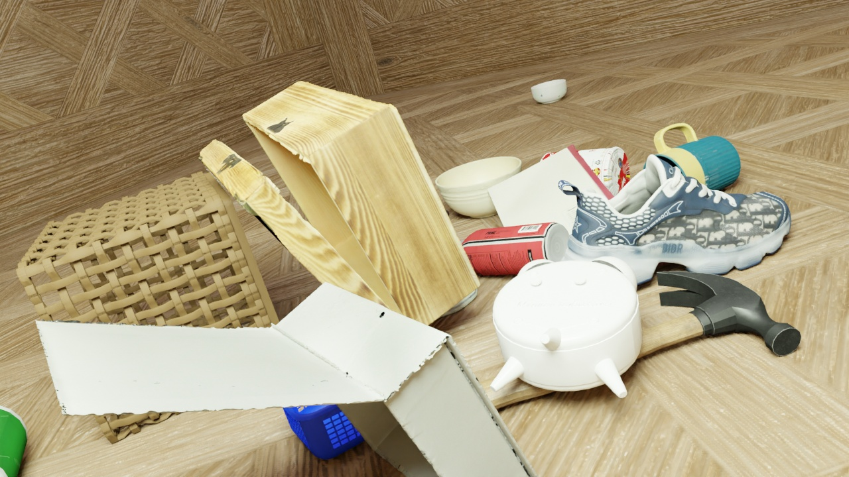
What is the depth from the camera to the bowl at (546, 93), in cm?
182.9
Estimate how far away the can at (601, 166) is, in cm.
95.6
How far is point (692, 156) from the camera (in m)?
0.819
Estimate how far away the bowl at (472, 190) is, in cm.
104.9
